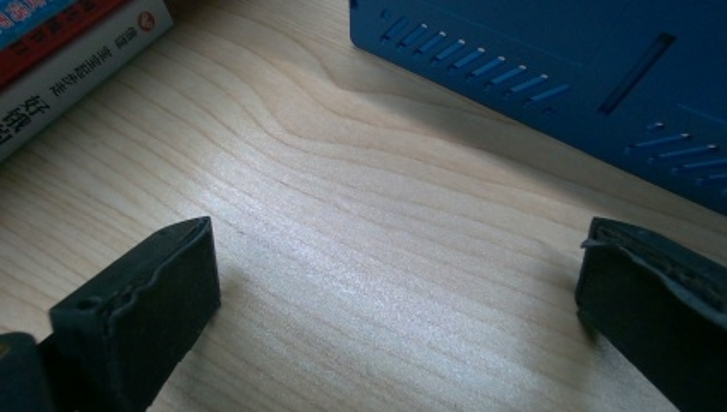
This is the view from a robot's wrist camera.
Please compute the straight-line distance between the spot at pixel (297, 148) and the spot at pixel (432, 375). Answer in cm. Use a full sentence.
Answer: The estimated distance from the spot at pixel (432, 375) to the spot at pixel (297, 148) is 7.6 centimeters.
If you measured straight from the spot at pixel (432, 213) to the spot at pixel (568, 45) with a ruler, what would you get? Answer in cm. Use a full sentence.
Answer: Between the spot at pixel (432, 213) and the spot at pixel (568, 45), the distance is 5.6 centimeters.
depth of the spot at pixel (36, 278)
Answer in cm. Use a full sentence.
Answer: The distance between the lens and the spot at pixel (36, 278) is 10.1 centimeters.
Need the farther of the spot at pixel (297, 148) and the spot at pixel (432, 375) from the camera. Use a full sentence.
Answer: Depth comparison of the spot at pixel (297, 148) and the spot at pixel (432, 375): the farther is the spot at pixel (297, 148).
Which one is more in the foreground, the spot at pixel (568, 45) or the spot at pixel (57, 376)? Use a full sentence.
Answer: In this photo, of the spot at pixel (568, 45) and the spot at pixel (57, 376), the one closer to the camera is the spot at pixel (57, 376).
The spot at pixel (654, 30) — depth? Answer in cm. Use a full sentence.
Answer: The z-distance from the camera to the spot at pixel (654, 30) is 8.2 centimeters.
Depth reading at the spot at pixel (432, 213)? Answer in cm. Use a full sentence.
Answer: From the lens, the spot at pixel (432, 213) is about 10.8 centimeters away.
